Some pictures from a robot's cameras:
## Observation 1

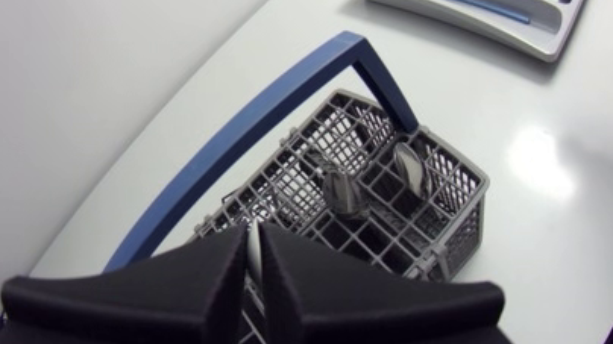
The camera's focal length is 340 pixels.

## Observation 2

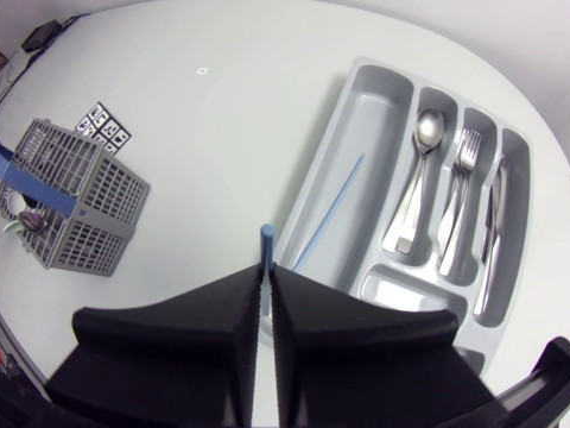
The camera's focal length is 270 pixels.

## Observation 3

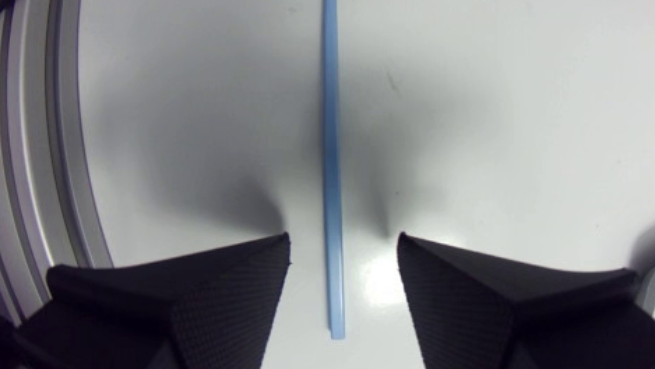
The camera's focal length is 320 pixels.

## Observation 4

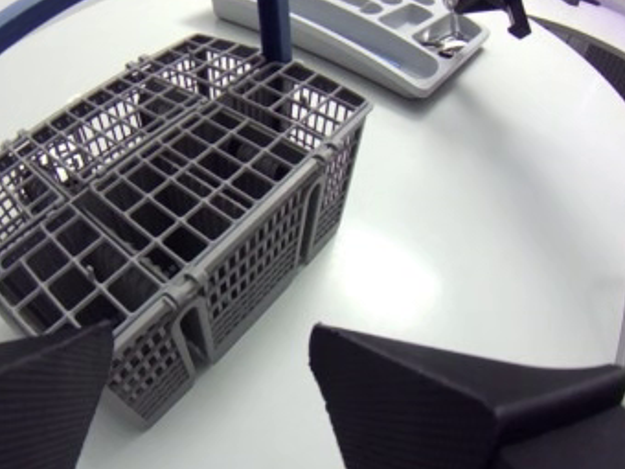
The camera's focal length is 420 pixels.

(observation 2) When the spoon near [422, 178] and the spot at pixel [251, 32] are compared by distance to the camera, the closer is the spoon near [422, 178].
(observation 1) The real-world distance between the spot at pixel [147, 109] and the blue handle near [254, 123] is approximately 24 in.
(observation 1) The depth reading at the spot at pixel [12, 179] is 21 in.
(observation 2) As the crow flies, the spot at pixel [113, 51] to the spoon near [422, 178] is 27 in.
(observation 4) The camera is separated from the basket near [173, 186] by 7 in.
